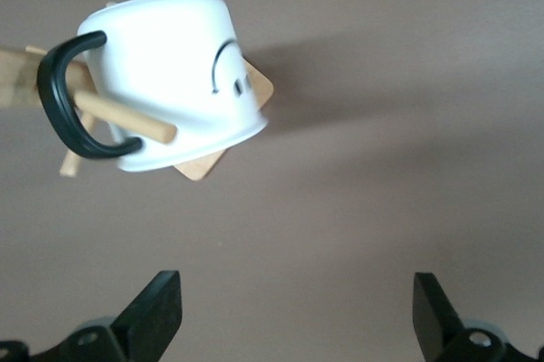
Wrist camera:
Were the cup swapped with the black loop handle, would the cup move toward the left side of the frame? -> Yes
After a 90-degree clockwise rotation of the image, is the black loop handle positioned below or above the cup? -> Above
